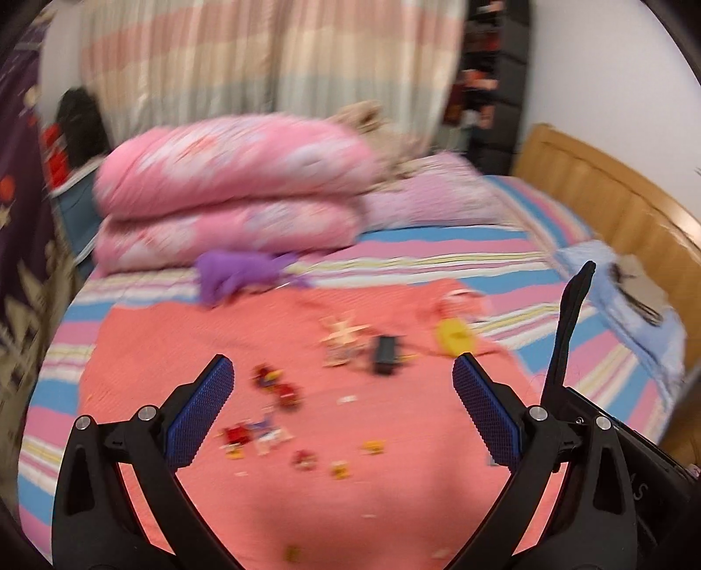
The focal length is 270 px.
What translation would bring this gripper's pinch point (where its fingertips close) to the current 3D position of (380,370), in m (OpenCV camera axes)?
(0.052, 0.102, 0.272)

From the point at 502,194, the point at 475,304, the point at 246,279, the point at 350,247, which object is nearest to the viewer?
the point at 246,279

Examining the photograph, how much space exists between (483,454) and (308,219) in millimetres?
563

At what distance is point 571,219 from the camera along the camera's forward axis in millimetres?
865

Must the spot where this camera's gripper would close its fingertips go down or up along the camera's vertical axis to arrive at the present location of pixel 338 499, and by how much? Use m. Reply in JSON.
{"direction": "down", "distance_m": 0.230}

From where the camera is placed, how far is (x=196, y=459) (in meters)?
0.269

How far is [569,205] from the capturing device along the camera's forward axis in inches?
38.42

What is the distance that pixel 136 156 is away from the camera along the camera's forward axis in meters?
0.419

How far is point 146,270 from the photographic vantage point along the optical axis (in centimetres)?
54.9

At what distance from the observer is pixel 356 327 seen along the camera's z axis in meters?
0.456

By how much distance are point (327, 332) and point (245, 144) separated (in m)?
0.407

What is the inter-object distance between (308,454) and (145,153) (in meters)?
0.660

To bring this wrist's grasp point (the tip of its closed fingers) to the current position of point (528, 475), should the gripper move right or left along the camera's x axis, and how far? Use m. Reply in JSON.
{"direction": "right", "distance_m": 0.045}

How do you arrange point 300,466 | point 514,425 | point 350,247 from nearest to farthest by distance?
point 514,425 → point 300,466 → point 350,247

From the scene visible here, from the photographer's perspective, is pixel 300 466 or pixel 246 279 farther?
pixel 246 279

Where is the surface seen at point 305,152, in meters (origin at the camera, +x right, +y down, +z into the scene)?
(-0.085, -0.268, 0.513)

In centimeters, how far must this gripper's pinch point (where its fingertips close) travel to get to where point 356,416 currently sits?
26.9

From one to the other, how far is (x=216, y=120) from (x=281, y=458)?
2.501 feet

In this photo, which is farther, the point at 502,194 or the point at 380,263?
the point at 502,194

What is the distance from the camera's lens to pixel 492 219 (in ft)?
2.872

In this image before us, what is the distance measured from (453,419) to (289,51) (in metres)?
1.448

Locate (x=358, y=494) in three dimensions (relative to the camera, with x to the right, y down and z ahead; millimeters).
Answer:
(14, 262, 260)

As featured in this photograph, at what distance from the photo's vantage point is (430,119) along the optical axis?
1.214m

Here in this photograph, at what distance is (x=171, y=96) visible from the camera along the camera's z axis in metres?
0.954

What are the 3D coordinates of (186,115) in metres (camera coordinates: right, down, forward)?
(-0.851, -0.887, 1.056)

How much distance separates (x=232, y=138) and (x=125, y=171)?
256mm

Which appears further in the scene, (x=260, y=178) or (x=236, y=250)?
(x=236, y=250)
